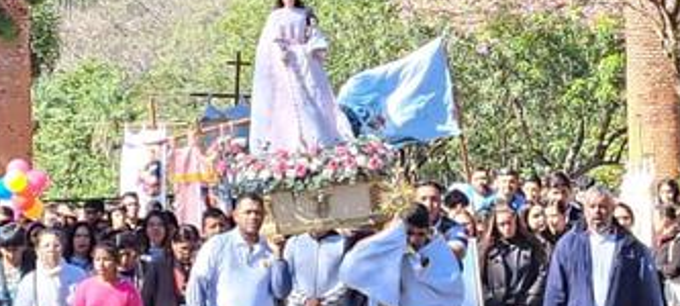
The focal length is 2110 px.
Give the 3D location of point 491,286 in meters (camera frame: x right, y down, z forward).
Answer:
(1.09, 0.96, 15.15)

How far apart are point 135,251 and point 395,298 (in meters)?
3.68

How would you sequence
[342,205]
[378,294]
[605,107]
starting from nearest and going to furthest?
[378,294] < [342,205] < [605,107]

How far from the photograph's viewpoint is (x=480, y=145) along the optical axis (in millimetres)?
41404

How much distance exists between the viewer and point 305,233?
1427cm

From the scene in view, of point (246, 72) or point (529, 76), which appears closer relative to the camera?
point (529, 76)

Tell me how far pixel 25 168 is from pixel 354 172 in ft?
33.0

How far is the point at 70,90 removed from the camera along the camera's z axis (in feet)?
172

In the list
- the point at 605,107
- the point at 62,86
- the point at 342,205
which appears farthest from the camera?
the point at 62,86

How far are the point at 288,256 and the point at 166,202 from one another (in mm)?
10926

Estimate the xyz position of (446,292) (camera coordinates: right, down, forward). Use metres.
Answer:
(0.60, 0.80, 12.00)

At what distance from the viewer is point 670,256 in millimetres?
16765

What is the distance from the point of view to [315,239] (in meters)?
14.4

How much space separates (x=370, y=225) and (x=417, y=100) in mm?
3258

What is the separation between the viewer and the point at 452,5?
37.3 metres

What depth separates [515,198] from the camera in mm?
16673

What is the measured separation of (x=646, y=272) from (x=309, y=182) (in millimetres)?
2324

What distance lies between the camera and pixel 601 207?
44.1ft

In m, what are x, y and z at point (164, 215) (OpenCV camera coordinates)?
(-1.30, 0.46, 15.69)

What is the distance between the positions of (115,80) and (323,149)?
4004cm

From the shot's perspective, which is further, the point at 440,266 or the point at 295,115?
the point at 295,115

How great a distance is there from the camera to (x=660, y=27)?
30838mm

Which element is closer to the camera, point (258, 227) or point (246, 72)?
point (258, 227)
